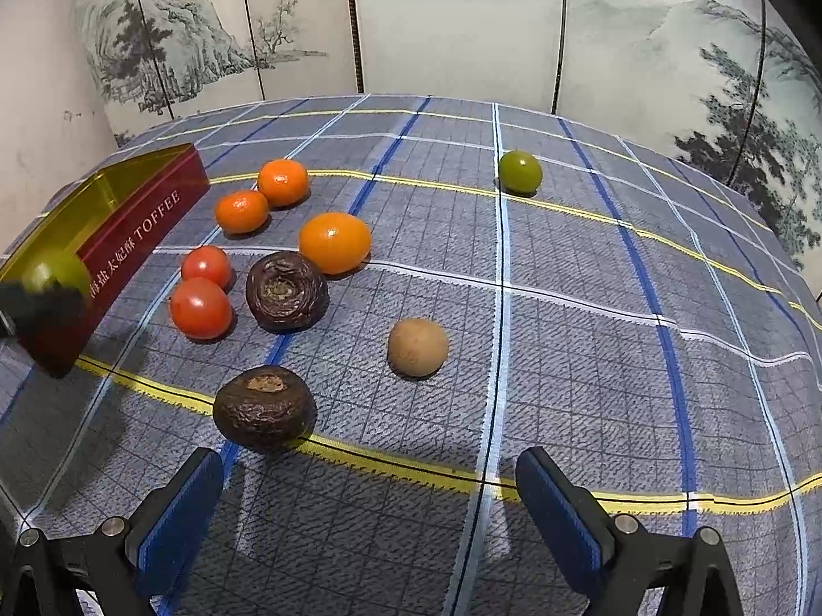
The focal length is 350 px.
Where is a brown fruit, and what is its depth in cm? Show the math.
Position in the image: (418, 347)
Endpoints: (386, 349), (449, 349)
Span in the image = 449 - 386 = 63 px
Real span ≈ 2.6 cm
Depth = focal length × real span / span in the image = 350 × 2.6 / 63 = 14.4 cm
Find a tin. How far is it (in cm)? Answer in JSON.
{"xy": [145, 229], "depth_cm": 22.5}
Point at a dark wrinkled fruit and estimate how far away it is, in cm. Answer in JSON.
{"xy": [264, 409], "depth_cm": 12.0}
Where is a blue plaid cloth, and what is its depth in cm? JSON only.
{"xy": [572, 332], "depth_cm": 16.1}
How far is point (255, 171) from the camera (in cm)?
30.4
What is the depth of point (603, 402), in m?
0.137
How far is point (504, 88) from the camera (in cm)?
62.6
